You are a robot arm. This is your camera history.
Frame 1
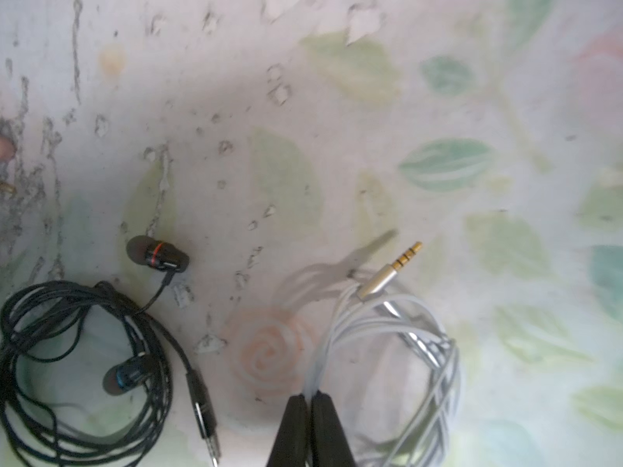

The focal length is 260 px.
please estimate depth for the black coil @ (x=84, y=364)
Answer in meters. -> 0.114 m.
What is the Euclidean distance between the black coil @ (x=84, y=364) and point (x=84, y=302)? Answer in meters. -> 0.029 m.
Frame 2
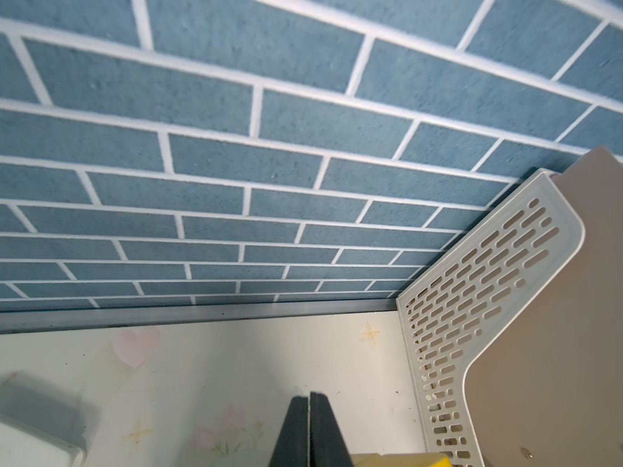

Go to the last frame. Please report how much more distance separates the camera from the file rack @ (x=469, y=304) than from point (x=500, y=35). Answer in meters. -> 0.152 m.
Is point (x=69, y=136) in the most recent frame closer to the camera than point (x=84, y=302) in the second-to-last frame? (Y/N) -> N.
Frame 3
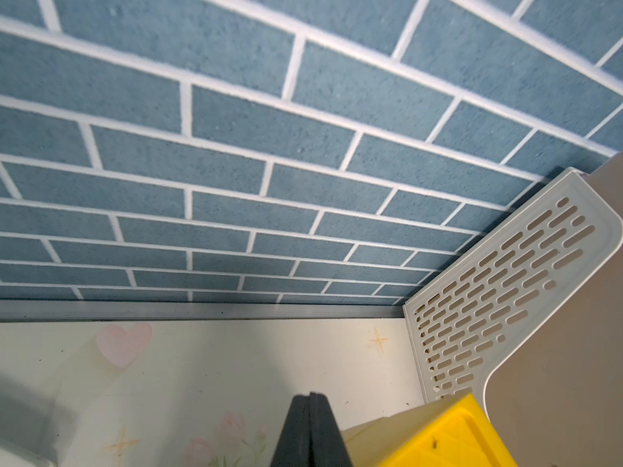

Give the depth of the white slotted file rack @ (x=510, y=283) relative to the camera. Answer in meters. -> 0.297 m.
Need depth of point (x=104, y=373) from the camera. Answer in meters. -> 0.259 m.
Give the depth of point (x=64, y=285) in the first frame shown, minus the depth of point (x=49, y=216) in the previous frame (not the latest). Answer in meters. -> -0.116 m.
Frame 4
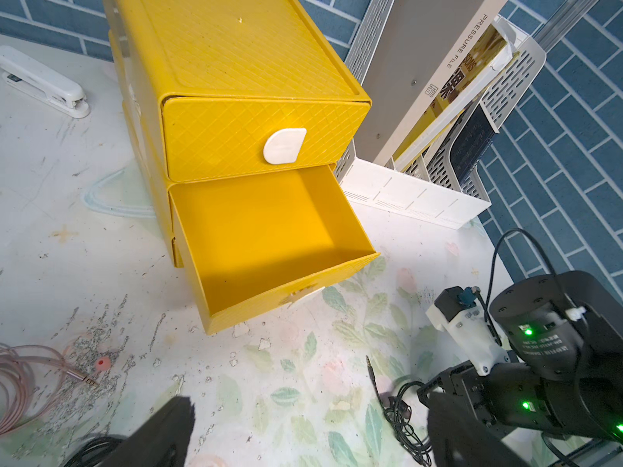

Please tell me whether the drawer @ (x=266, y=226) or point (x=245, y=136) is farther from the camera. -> The drawer @ (x=266, y=226).
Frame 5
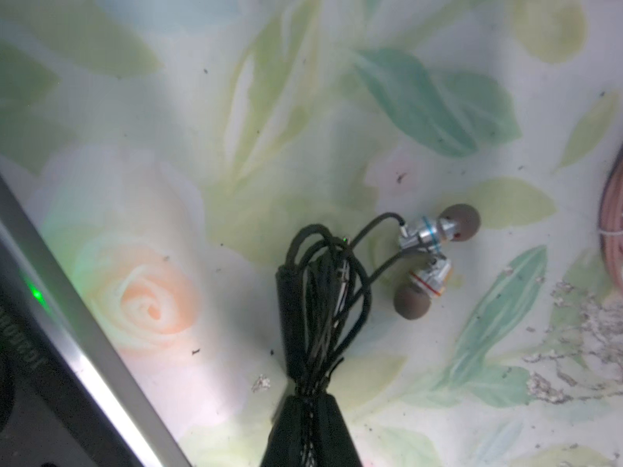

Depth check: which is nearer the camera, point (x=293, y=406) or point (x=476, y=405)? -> Point (x=293, y=406).
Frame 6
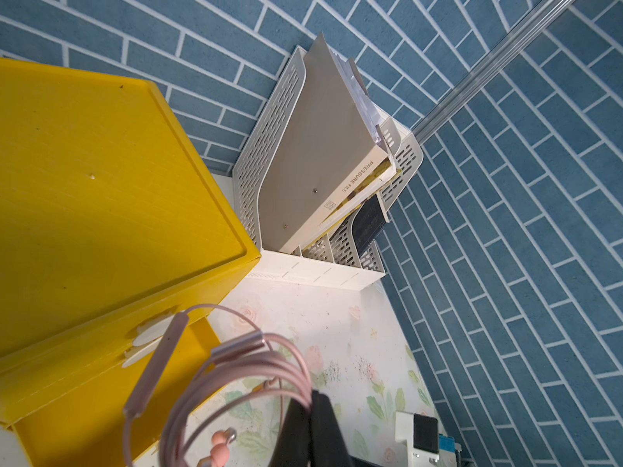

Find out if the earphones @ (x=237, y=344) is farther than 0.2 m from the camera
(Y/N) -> N.
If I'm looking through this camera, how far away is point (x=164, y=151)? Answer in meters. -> 0.237 m.
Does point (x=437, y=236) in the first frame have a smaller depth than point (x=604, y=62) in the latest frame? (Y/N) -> Y.
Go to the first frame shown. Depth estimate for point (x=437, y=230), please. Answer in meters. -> 0.103 m.
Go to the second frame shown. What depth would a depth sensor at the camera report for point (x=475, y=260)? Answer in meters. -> 0.330 m.
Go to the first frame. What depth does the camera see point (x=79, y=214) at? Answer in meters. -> 0.114 m.
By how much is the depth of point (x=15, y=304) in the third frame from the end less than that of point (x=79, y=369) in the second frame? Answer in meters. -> 0.041 m.
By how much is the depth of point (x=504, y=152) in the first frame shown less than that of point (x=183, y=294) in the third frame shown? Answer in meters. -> 0.242 m.
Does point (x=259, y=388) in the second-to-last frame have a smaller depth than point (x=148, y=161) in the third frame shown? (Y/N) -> Y.
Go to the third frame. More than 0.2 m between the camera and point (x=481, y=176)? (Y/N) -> Y.
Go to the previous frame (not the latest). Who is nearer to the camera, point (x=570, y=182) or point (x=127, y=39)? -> Point (x=127, y=39).
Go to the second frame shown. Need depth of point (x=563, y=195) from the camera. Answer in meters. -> 0.262 m.
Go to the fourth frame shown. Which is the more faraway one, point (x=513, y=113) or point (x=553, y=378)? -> Point (x=513, y=113).
